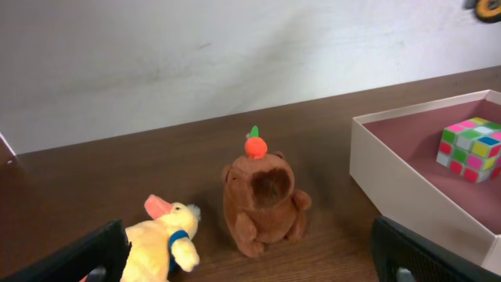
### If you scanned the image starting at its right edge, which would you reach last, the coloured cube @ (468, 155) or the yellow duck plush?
the yellow duck plush

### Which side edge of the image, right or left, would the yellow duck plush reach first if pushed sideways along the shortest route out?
left

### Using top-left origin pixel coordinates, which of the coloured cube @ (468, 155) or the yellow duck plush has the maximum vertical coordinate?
the yellow duck plush

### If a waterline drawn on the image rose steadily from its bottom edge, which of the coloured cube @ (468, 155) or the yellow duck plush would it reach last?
the coloured cube

